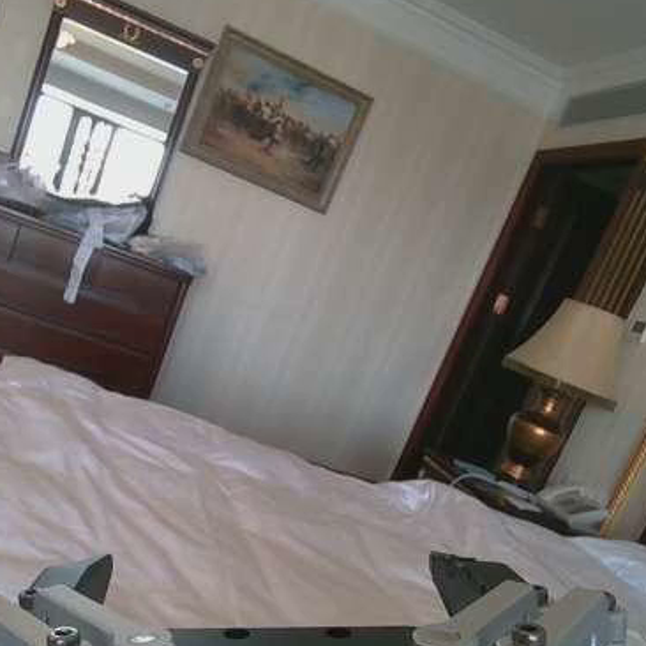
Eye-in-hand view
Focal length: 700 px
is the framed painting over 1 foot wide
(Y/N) Y
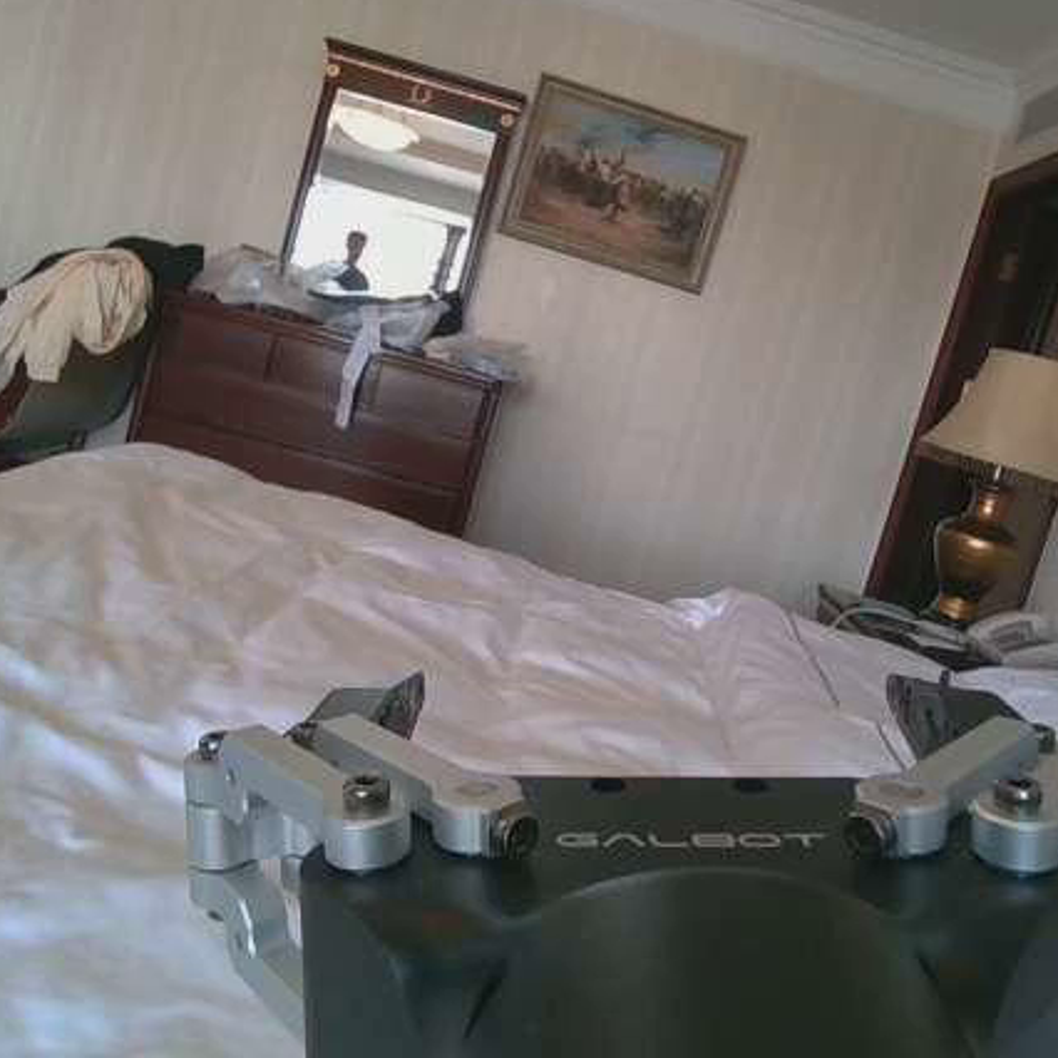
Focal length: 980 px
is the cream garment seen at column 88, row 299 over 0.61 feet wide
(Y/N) Y
